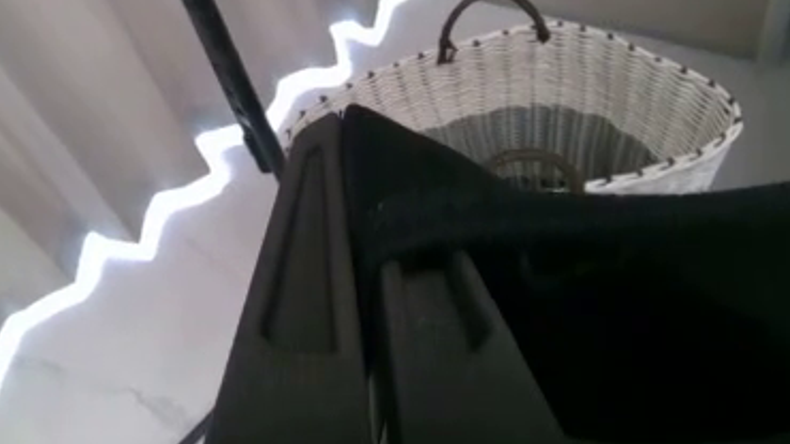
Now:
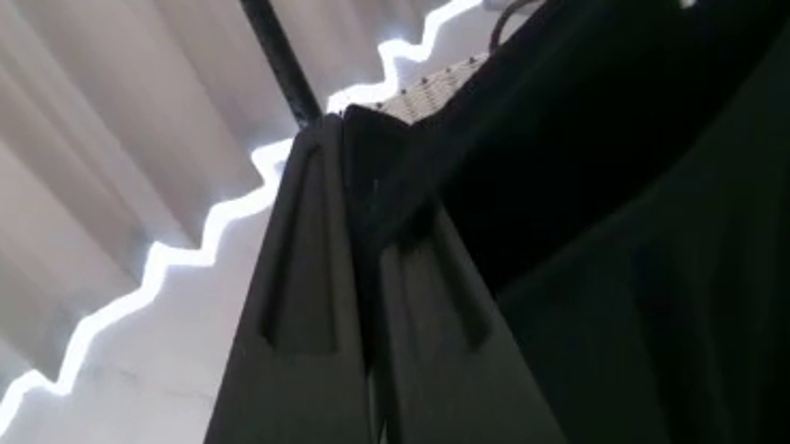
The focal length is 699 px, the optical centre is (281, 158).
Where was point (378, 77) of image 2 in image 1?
[331, 60]
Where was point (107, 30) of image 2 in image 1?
[38, 8]
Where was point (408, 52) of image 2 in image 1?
[361, 35]
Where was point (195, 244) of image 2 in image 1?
[134, 236]
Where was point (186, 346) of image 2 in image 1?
[122, 346]
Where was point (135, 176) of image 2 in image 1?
[68, 165]
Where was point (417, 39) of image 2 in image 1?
[370, 22]
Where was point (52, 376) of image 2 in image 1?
out of view
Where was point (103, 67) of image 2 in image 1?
[33, 48]
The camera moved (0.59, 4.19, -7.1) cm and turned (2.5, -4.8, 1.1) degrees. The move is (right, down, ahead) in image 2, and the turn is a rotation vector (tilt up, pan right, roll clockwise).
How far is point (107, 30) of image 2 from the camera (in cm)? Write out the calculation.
Match in image 1: (38, 8)
Lens distortion: small
Without the rotation = (38, 8) rotated by (-2.5, 4.8, -1.1) degrees = (101, 47)
Disparity in y = 47 - 30 = 17 px
Pixels from centre = 47 - 158 = -111 px
Depth = (focal length * move down - pixels from centre * move ahead) / disparity = (699 * 4.19 - (-111) * (-7.1)) / 17 = (2928.81 - 788.1) / 17 = 2140.71 / 17 = 125.9 cm
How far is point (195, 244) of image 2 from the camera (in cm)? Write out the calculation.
Match in image 1: (134, 236)
Lens distortion: small
Without the rotation = (134, 236) rotated by (-2.5, 4.8, -1.1) degrees = (195, 268)
Disparity in y = 268 - 244 = 24 px
Pixels from centre = 268 - 158 = 110 px
Depth = (focal length * move down - pixels from centre * move ahead) / disparity = (699 * 4.19 - 110 * (-7.1)) / 24 = (2928.81 - (-781)) / 24 = 3709.81 / 24 = 154.6 cm
